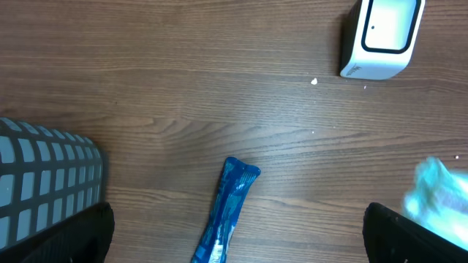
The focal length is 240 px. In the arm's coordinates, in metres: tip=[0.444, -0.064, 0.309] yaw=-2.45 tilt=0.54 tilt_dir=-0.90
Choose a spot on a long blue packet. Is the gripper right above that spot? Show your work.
Long blue packet: at (241, 174)
Going straight down, the gripper lands at: (231, 169)
Gap right in the image ~ 0.015 m
Gap up in the image ~ -0.007 m
Image right, in the arm's axes = (cos(yaw), sin(yaw)) = (cos(-2.45), sin(-2.45)) = (-0.770, -0.638)
Image up, in the arm's axes = (-sin(yaw), cos(yaw)) = (0.638, -0.770)
Move = gap right * image right + gap up * image up = 0.015 * (-0.770, -0.638) + (-0.007) * (0.638, -0.770) = (-0.016, -0.004) m
Target = tip + move = (0.444, -0.064) + (-0.016, -0.004) = (0.428, -0.068) m
Length of the move = sqrt((-0.016)**2 + (-0.004)**2) = 0.016 m
Lined up (within 0.02 m)? 0.016 < 0.02, so yes
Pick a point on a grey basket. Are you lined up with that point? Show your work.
Grey basket: at (53, 164)
Going straight down, the gripper lands at: (231, 169)
Gap right in the image ~ -0.196 m
Gap up in the image ~ 0.011 m
Image right, in the arm's axes = (cos(yaw), sin(yaw)) = (cos(-2.45), sin(-2.45)) = (-0.770, -0.638)
Image up, in the arm's axes = (-sin(yaw), cos(yaw)) = (0.638, -0.770)
Move = gap right * image right + gap up * image up = -0.196 * (-0.770, -0.638) + 0.011 * (0.638, -0.770) = (0.158, 0.117) m
Target = tip + move = (0.444, -0.064) + (0.158, 0.117) = (0.602, 0.053) m
Length of the move = sqrt(0.158**2 + 0.117**2) = 0.197 m
Lined up (within 0.02 m)? 0.197 >= 0.02, so no
